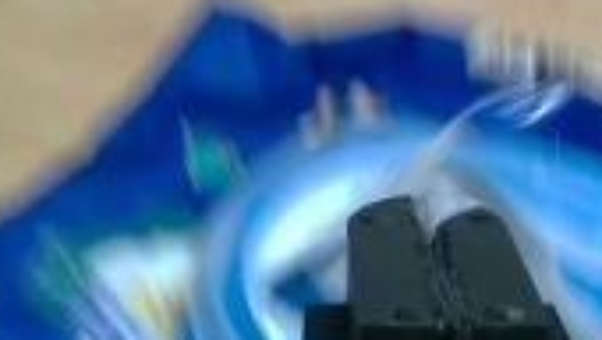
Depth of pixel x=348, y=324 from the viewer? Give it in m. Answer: Around 0.086 m.
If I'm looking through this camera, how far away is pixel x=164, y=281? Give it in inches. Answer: Close to 6.3 in.
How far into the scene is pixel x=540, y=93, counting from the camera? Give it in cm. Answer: Its depth is about 17.3 cm.
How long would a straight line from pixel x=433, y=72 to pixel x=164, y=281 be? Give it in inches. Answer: Roughly 3.2 in in a straight line.
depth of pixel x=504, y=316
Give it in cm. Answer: Approximately 7.6 cm.
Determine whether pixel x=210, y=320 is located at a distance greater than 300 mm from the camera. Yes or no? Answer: No.
